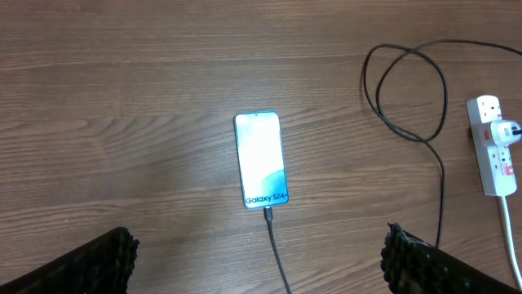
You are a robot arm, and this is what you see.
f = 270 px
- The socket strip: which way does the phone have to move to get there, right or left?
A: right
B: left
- A
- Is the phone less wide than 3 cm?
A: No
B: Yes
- A
